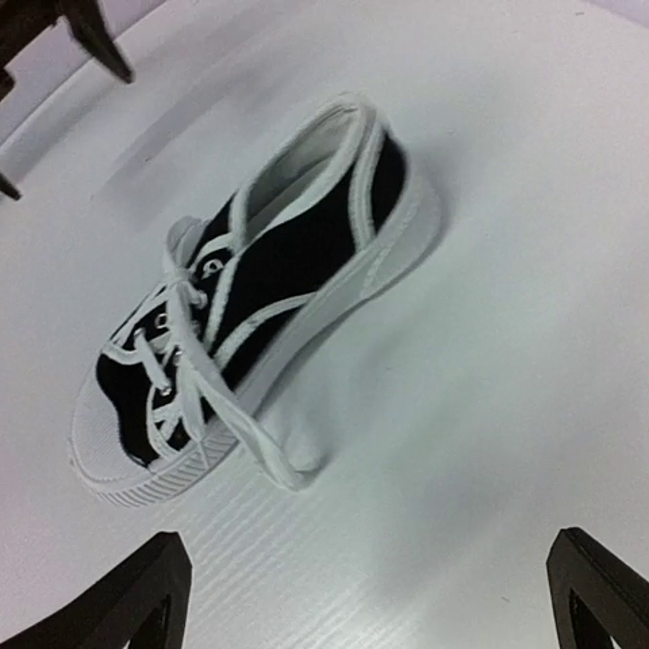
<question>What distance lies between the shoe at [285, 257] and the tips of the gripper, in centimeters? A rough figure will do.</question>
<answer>about 13 centimeters</answer>
